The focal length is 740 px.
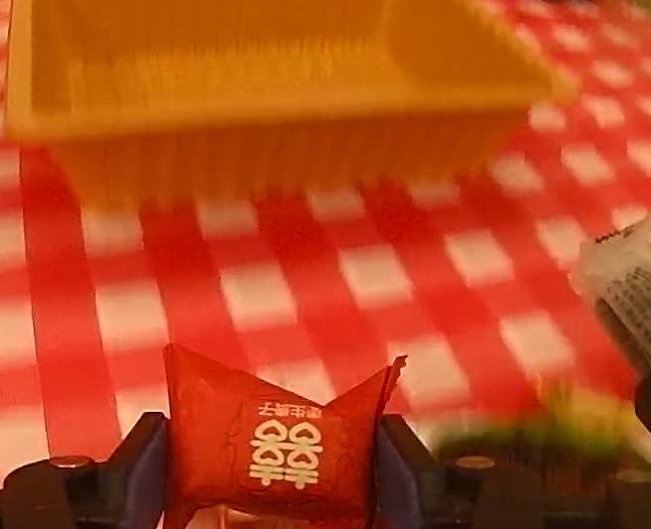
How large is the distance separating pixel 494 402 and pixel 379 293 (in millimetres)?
73

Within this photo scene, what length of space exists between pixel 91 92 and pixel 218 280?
0.581 feet

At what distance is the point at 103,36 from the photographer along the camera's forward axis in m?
0.447

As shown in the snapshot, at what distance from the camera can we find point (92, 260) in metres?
0.322

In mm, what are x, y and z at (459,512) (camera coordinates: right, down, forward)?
(19, 35, 99)

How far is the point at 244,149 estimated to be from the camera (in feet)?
1.088

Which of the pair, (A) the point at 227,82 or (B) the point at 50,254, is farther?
(A) the point at 227,82

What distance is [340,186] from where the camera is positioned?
0.379m

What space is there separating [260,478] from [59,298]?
19.9 centimetres

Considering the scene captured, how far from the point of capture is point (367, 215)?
0.369 metres

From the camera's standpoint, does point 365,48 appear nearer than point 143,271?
No

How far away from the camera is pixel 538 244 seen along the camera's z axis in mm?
371

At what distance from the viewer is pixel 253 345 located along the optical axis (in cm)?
30.1

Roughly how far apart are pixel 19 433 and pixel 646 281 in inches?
8.67

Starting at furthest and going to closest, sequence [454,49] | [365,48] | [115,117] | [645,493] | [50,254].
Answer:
[365,48]
[454,49]
[50,254]
[115,117]
[645,493]

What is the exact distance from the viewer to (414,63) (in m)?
0.480

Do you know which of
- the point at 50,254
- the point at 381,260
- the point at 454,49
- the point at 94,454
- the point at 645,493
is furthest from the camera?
the point at 454,49

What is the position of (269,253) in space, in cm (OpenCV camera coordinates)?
(-2.6, -0.5, 34.0)

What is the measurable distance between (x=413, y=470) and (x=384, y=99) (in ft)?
0.778

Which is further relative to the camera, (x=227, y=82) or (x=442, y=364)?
(x=227, y=82)

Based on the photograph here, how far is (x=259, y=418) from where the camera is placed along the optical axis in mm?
144

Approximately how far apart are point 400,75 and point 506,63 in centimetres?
10.0

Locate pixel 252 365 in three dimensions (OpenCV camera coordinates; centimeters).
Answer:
(-2.9, 4.0, 29.4)
